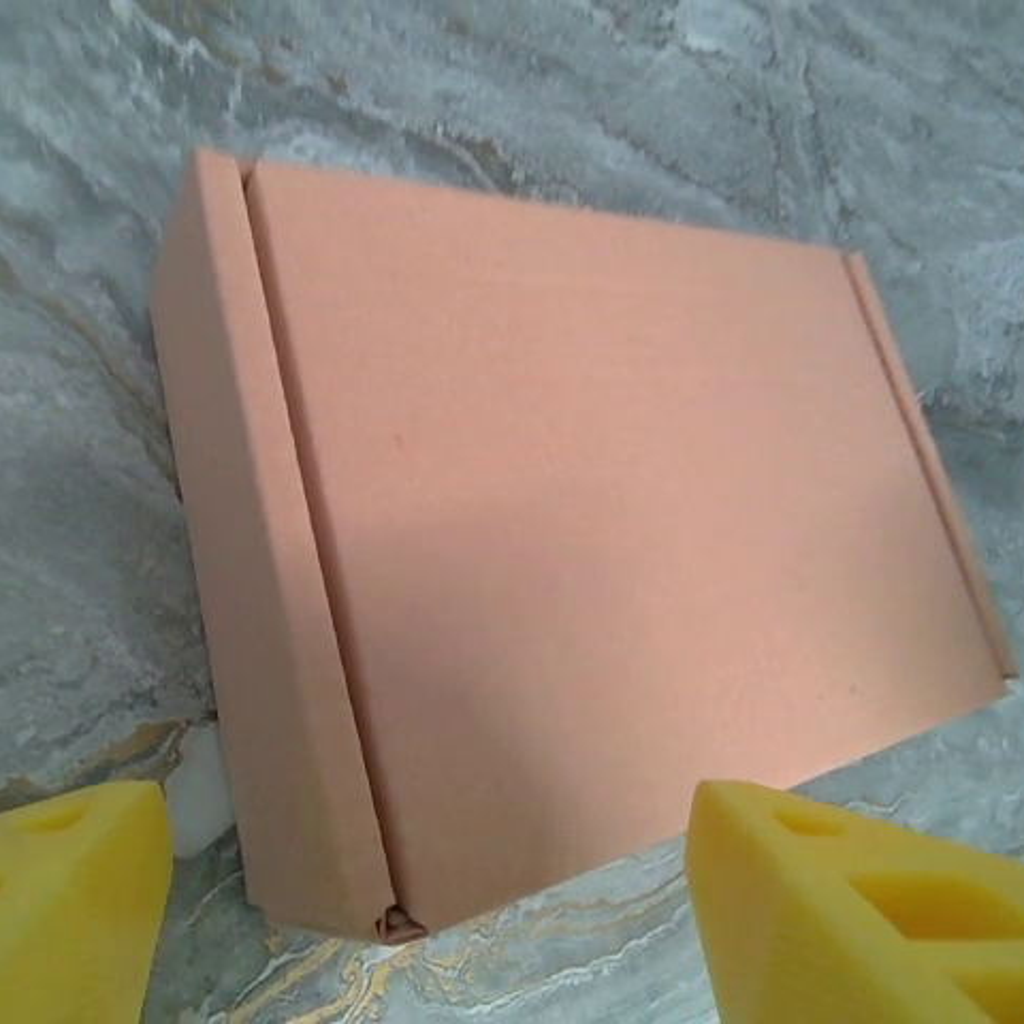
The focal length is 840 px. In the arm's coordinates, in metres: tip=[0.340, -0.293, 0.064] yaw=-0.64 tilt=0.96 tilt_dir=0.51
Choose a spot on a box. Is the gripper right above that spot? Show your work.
Box: pixel (574, 532)
Going straight down, the gripper lands at: (406, 829)
Error right in the picture ≈ 0.027 m
Error up in the picture ≈ 0.041 m
Picture right, in the arm's axes = (cos(yaw), sin(yaw)) = (cos(-0.64), sin(-0.64)) = (0.802, -0.597)
Picture up, in the arm's axes = (-sin(yaw), cos(yaw)) = (0.597, 0.802)
Move = error right · picture right + error up · picture up = 0.027 · (0.802, -0.597) + 0.041 · (0.597, 0.802) = (0.046, 0.017) m
Target = tip + move = (0.340, -0.293) + (0.046, 0.017) = (0.386, -0.276) m
Distance to move = √(0.046² + 0.017²) = 0.049 m
Lined up (within 0.02 m)? 0.049 ≥ 0.02, so no
